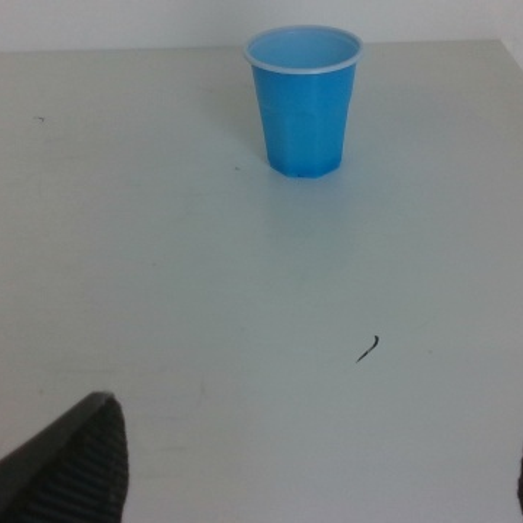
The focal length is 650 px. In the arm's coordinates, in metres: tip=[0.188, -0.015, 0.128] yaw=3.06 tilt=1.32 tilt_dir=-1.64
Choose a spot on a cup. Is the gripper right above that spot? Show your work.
Cup: at (304, 57)
Spot straight below the gripper: below the picture
Error right in the picture ≈ 0.000 m
Error up in the picture ≈ 0.342 m
Picture right, in the arm's axes = (cos(yaw), sin(yaw)) = (cos(3.06), sin(3.06)) = (-0.997, 0.082)
Picture up, in the arm's axes = (-sin(yaw), cos(yaw)) = (-0.082, -0.997)
Move = error right * picture right + error up * picture up = 0.000 * (-0.997, 0.082) + 0.342 * (-0.082, -0.997) = (-0.028, -0.341) m
New position = tip + move = (0.188, -0.015) + (-0.028, -0.341) = (0.160, -0.356) m
Distance to move = sqrt((-0.028)^2 + (-0.341)^2) = 0.342 m
Lined up (within 0.02 m)? 0.342 >= 0.02, so no
